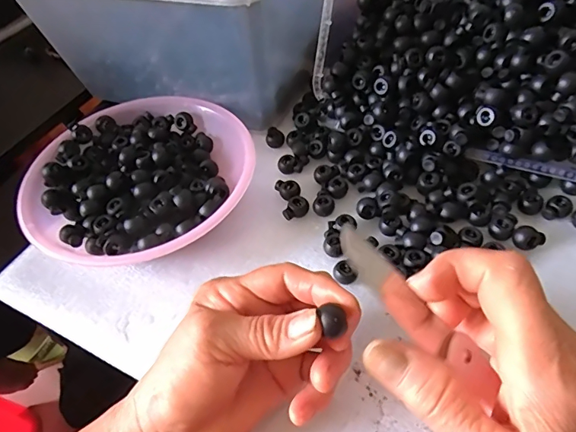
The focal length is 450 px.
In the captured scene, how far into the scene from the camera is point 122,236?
13.63 inches

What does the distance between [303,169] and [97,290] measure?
0.20m

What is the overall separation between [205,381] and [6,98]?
56.1cm

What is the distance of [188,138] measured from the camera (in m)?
0.43

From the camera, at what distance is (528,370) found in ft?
0.53

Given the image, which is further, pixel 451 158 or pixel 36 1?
pixel 36 1

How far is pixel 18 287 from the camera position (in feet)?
1.15

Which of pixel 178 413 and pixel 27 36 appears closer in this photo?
pixel 178 413

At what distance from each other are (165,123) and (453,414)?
1.184 feet

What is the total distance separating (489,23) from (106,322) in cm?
37.7

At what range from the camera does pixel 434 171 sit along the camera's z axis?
35.5cm

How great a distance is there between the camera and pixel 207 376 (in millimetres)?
225

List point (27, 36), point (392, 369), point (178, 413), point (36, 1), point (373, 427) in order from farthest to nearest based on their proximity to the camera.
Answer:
point (27, 36) > point (36, 1) > point (373, 427) > point (178, 413) > point (392, 369)

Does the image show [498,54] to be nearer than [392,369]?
No

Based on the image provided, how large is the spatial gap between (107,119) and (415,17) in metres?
0.30

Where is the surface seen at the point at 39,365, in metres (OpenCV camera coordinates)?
(-0.603, 0.362, 1.084)

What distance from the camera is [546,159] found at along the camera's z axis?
1.133ft

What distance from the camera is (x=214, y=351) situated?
22.5cm

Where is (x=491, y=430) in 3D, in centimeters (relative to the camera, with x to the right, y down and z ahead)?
(7.4, 7.8, 16.3)

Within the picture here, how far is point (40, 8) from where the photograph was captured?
1.385 feet

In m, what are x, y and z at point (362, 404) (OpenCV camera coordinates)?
(0.046, 0.116, 0.275)

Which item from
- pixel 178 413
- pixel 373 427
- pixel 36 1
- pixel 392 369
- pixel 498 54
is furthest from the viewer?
pixel 36 1

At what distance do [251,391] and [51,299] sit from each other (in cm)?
18.6
